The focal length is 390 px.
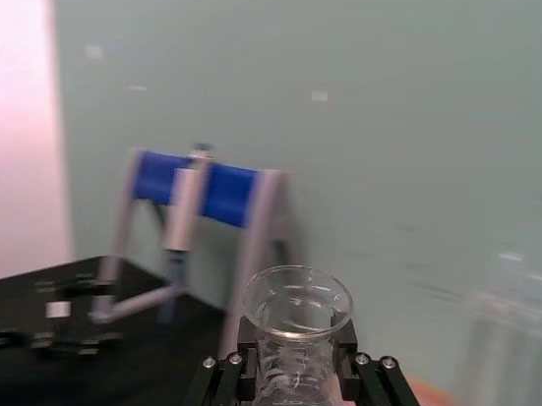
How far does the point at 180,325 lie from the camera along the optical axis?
614 mm

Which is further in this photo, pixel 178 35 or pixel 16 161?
pixel 16 161

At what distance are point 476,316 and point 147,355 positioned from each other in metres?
0.417

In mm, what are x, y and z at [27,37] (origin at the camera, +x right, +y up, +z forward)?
(-575, 390, 919)

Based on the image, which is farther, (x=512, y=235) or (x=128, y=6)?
(x=128, y=6)

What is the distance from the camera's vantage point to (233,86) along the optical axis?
57.8 cm

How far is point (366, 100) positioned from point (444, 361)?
0.996 ft

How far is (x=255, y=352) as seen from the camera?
0.143 metres

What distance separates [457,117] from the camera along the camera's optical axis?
375mm

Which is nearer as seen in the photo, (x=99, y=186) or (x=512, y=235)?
(x=512, y=235)

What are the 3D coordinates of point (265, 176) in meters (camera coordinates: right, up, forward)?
(-0.006, 0.029, 0.430)

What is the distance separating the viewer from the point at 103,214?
3.020 feet

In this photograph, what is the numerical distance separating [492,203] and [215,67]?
1.415 ft

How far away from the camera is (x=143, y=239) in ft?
2.704

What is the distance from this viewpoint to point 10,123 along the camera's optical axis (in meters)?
0.932

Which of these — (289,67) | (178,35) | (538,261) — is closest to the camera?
(538,261)

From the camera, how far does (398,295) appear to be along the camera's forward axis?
446 mm

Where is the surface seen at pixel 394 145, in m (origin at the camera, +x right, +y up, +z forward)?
(0.136, 0.063, 0.423)

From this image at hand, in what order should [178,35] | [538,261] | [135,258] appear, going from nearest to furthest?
[538,261]
[178,35]
[135,258]

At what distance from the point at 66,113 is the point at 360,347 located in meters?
0.899

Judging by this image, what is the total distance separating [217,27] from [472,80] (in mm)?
379

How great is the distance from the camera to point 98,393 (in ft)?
1.496

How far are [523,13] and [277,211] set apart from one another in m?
0.293
